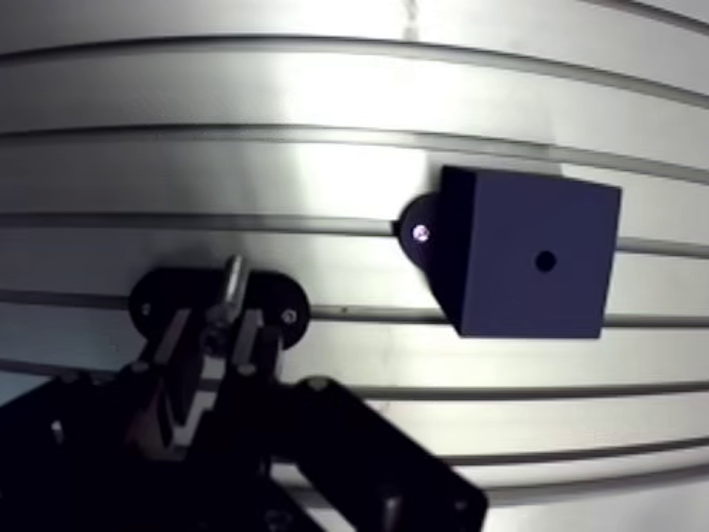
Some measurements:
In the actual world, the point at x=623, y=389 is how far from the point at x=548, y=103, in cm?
Straight line: 20.0 centimetres.
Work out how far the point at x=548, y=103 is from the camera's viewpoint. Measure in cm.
Depth: 28.8 centimetres.
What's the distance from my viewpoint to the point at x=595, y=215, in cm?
It's about 23.3 centimetres away.
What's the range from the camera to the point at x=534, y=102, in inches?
Around 11.3 inches.
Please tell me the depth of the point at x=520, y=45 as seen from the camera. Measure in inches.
About 11.0 inches.
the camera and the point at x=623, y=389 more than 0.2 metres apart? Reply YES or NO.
YES.
